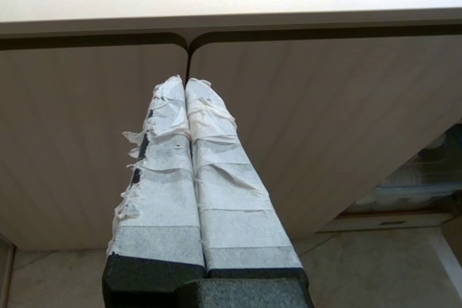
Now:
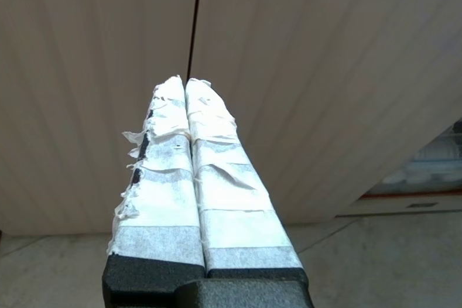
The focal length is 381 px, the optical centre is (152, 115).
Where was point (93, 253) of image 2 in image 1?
[98, 265]
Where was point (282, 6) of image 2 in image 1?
[250, 94]
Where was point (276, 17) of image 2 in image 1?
[246, 100]
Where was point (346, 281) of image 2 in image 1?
[324, 291]
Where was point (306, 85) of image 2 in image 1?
[275, 141]
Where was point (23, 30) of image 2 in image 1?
[53, 110]
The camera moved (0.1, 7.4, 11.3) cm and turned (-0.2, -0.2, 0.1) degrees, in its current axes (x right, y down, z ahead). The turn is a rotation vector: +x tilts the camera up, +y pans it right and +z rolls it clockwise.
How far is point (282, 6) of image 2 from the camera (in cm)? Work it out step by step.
Match in image 1: (250, 94)
Lens distortion: small
Corrected for the turn = (250, 94) rotated by (0.2, 0.2, -0.1) degrees = (251, 92)
Disparity in y = 92 - 6 = 86 px
Pixels from centre = 92 - 115 = -23 px
Depth = (focal length × move down - pixels from centre × move ahead) / disparity = (381 × 7.4 - (-23) × 11.3) / 86 = (2819.4 - (-259.9)) / 86 = 3079.3 / 86 = 35.8 cm
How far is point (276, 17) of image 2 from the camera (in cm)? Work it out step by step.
Match in image 1: (246, 100)
Lens distortion: small
Corrected for the turn = (246, 100) rotated by (0.2, 0.2, -0.1) degrees = (247, 98)
Disparity in y = 98 - 17 = 81 px
Pixels from centre = 98 - 115 = -17 px
Depth = (focal length × move down - pixels from centre × move ahead) / disparity = (381 × 7.4 - (-17) × 11.3) / 81 = (2819.4 - (-192.1)) / 81 = 3011.5 / 81 = 37.2 cm
